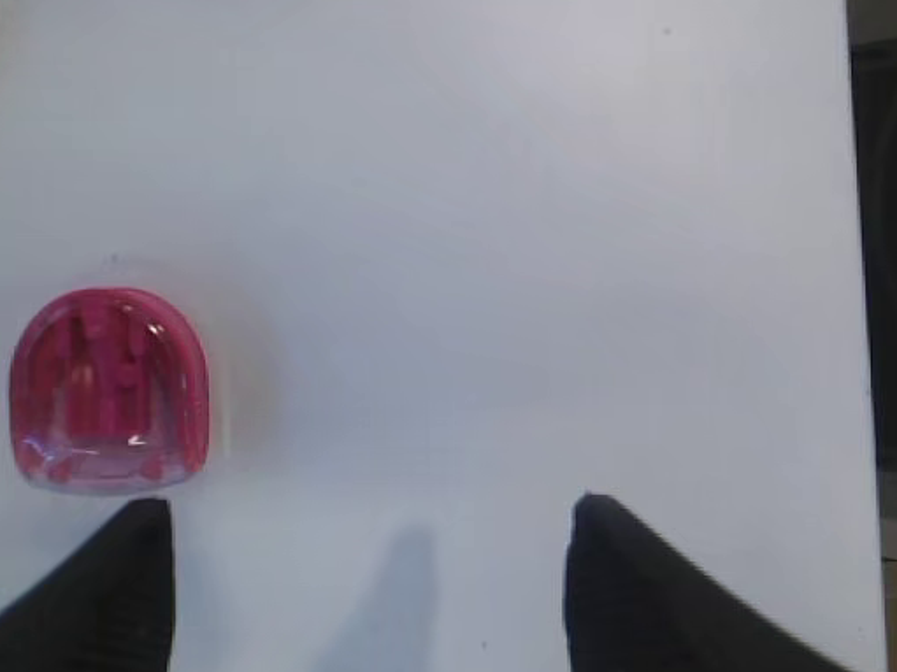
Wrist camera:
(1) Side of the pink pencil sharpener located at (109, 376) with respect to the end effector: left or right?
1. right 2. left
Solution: 2. left
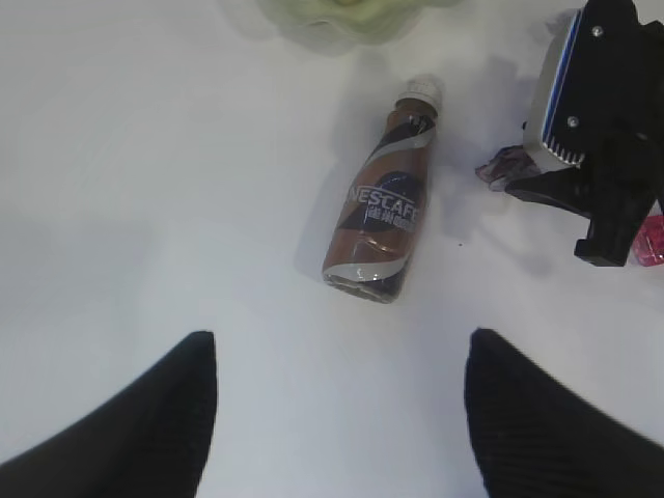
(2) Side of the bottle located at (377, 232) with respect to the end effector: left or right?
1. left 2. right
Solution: 2. right
